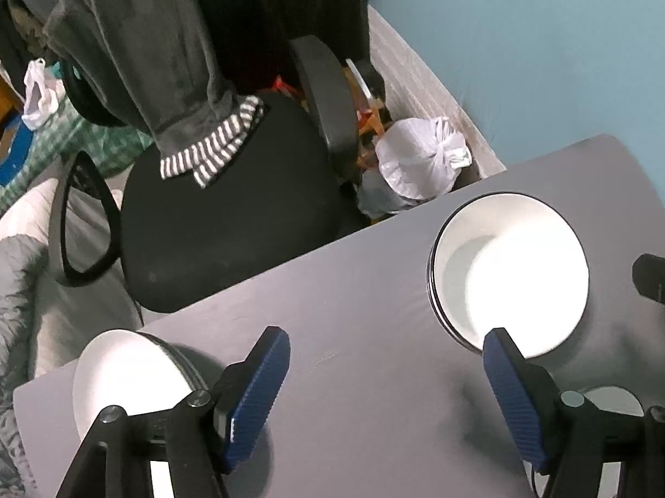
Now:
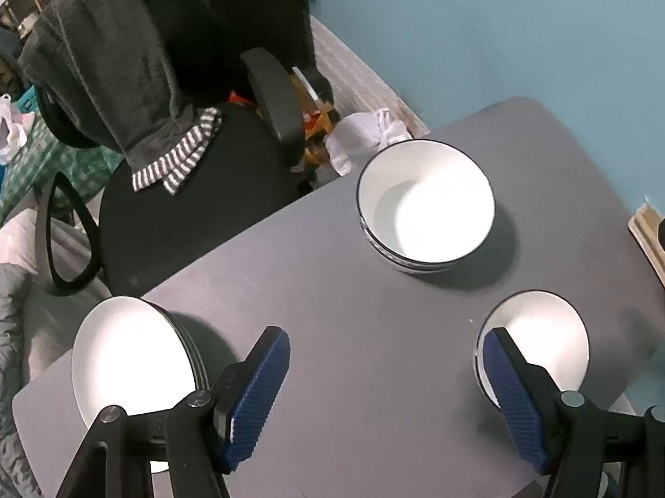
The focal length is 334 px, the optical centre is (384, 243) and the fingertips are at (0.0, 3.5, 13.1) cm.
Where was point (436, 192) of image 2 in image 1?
[516, 249]
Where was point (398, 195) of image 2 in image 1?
[473, 252]
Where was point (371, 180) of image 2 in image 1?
[449, 233]
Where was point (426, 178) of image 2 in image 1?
[506, 232]
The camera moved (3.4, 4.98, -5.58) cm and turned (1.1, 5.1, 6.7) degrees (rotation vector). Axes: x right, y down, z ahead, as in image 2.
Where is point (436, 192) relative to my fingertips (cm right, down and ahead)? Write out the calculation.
Match in image 1: (516, 249)
Lens distortion: small
With the camera's turn undone = (516, 249) rotated by (-1.1, -5.1, -6.7) degrees = (483, 242)
Shift in y = 242 - 192 = 50 px
Pixels from centre = 242 - 243 = -1 px
Depth = (focal length × move down - pixels from centre × move ahead) / shift = (334 × 4.98 - (-1) × (-5.58)) / 50 = (1663.32 - 5.58) / 50 = 1657.74 / 50 = 33.2 cm
Right of the camera ≈ 5.1 cm
Down from the camera ≈ -5.2 cm
From the fingertips = (right, down, depth) - fingertips = (5.1, -5.2, 33.2) - (0.0, 3.5, 13.1) = (5.1, -8.7, 20.1) cm
Is that point where the fingertips would close? no
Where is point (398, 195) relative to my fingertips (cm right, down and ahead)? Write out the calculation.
Match in image 1: (473, 252)
Lens distortion: small
With the camera's turn undone = (473, 252) rotated by (-1.1, -5.1, -6.7) degrees = (443, 250)
Shift in y = 250 - 195 = 55 px
Pixels from centre = 250 - 243 = 7 px
Depth = (focal length × move down - pixels from centre × move ahead) / shift = (334 × 4.98 - 7 × (-5.58)) / 55 = (1663.32 - (-39.06)) / 55 = 1702.38 / 55 = 31.0 cm
Right of the camera = (x - centre x) × depth / focal length = (398 - 384) × 31.0 / 334 = 1.3 cm
Down from the camera = (y - centre y) × depth / focal length = (195 - 243) × 31.0 / 334 = -4.5 cm
From the fingertips = (right, down, depth) - fingertips = (1.3, -4.5, 31.0) - (0.0, 3.5, 13.1) = (1.3, -8.0, 17.9) cm
Is that point where the fingertips would close? no
